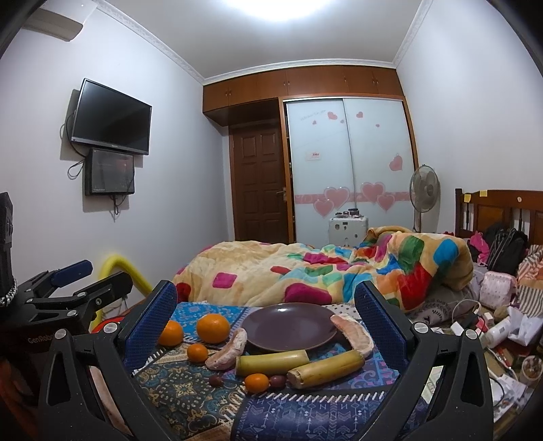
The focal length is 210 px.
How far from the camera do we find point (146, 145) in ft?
4.467

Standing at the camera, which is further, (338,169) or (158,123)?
(338,169)

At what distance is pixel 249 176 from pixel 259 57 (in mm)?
1679

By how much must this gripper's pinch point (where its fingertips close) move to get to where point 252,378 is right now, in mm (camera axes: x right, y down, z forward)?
(-18, 166, 94)

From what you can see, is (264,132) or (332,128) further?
(264,132)

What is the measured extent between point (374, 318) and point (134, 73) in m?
2.036

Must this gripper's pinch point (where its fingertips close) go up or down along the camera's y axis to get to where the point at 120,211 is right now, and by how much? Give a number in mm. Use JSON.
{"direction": "up", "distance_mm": 132}

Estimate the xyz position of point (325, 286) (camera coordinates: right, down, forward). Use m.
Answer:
(0.209, 0.215, 0.692)

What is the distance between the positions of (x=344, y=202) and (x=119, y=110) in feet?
7.343

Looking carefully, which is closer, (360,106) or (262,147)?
(360,106)

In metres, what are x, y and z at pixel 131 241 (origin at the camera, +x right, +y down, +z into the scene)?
(-0.990, 0.118, 1.321)

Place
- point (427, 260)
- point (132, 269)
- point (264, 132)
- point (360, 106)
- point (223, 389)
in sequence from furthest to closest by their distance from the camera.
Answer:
point (264, 132), point (360, 106), point (132, 269), point (427, 260), point (223, 389)

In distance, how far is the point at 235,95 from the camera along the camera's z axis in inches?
87.93

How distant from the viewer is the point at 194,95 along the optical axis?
213.6 centimetres

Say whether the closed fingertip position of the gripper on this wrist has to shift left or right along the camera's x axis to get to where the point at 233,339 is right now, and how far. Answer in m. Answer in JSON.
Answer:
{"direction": "left", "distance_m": 0.054}

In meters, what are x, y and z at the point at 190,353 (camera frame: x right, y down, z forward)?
(-0.124, 0.214, 0.286)

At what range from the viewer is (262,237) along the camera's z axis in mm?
3010

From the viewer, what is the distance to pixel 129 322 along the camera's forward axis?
68 millimetres

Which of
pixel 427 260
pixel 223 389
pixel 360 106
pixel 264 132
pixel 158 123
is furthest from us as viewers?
pixel 264 132

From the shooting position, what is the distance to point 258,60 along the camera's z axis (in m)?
1.940

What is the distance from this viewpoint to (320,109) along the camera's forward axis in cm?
208.1

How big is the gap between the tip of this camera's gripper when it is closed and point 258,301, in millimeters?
578

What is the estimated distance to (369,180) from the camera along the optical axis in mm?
2030

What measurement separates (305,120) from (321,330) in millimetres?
2285

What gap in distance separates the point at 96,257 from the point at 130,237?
345 mm

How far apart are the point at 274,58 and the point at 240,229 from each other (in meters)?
2.410

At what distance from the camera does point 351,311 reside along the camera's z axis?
41.7 cm
